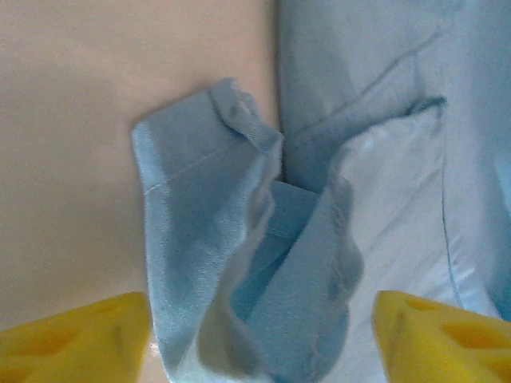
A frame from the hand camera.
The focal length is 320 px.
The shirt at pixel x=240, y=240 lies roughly 2.7 centimeters from the fingertips.
